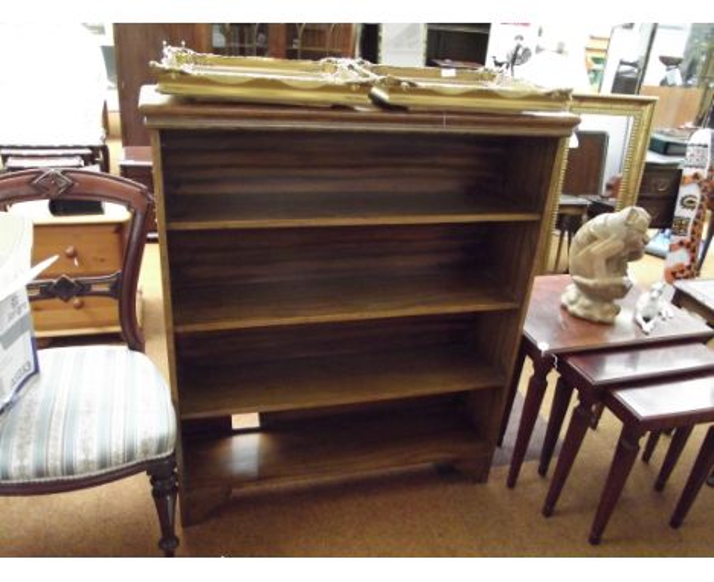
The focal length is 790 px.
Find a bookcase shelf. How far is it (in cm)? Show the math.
Location: (344, 284)
Endpoints: (179, 454), (563, 104)
Size in the image = √((563 − 179)² + (454 − 104)²) = 520 px
Real size ≈ 123.1 cm
Depth = focal length × real size ÷ size in the image = 790 × 123.1 ÷ 520 = 187.0 cm
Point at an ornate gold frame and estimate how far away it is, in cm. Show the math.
Location: (348, 86)
Endpoints: (153, 70), (568, 98)
Size in the image = √((568 − 153)² + (98 − 70)²) = 416 px
Real size ≈ 83.8 cm
Depth = focal length × real size ÷ size in the image = 790 × 83.8 ÷ 416 = 159.1 cm
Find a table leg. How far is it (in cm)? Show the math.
Location: (530, 413)
Endpoints: (510, 486), (546, 355)
Size in the image = √((546 − 510)² + (486 − 355)²) = 136 px
Real size ≈ 33.6 cm
Depth = focal length × real size ÷ size in the image = 790 × 33.6 ÷ 136 = 195.2 cm
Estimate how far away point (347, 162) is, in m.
1.82
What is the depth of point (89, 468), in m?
1.57
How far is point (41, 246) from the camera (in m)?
2.41
